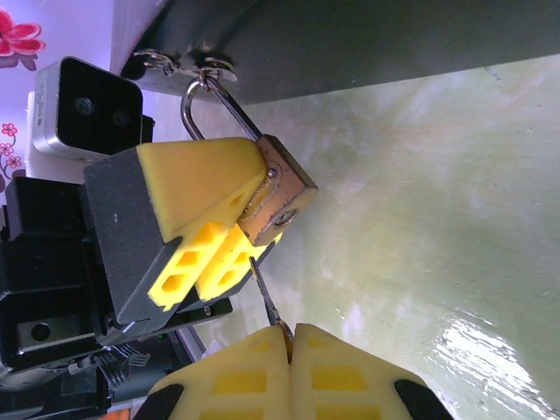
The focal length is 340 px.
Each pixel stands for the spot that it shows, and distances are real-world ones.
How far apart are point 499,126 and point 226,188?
81mm

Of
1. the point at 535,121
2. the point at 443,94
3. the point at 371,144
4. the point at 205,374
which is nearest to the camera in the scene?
the point at 205,374

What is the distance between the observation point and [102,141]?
0.161 m

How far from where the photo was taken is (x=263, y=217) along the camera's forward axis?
0.112m

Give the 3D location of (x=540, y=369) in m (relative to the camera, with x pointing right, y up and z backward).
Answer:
(0.065, -0.040, -0.084)

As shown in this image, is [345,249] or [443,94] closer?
[443,94]

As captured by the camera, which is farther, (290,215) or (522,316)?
(290,215)

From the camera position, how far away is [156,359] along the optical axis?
1.199 ft

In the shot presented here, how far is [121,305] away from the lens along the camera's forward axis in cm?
10.9

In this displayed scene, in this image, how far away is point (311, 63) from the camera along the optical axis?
0.393 ft

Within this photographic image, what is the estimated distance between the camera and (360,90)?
142 millimetres

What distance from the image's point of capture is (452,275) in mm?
105

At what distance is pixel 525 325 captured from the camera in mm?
87

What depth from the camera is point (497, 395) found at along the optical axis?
0.305 ft

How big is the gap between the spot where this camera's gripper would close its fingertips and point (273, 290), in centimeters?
11.0

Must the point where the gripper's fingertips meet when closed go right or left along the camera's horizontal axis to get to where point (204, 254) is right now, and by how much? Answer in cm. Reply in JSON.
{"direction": "left", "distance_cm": 2.9}

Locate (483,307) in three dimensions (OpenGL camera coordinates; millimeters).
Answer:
(58, -28, -97)

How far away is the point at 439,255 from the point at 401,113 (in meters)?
0.053

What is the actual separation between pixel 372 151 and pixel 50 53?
63.4 centimetres

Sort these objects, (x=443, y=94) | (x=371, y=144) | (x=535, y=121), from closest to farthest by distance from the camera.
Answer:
1. (x=535, y=121)
2. (x=443, y=94)
3. (x=371, y=144)

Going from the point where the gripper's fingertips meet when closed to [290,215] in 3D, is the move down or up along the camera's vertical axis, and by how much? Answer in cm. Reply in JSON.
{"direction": "up", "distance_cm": 3.5}

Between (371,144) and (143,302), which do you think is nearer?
(143,302)

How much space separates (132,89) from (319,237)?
122 mm

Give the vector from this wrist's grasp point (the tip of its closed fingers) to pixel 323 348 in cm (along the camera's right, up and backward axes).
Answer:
(0.7, 0.5, 1.6)

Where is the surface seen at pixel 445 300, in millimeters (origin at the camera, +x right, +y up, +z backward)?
(52, -28, -107)

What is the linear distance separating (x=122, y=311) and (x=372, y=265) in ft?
0.300

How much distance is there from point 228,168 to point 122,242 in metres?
0.043
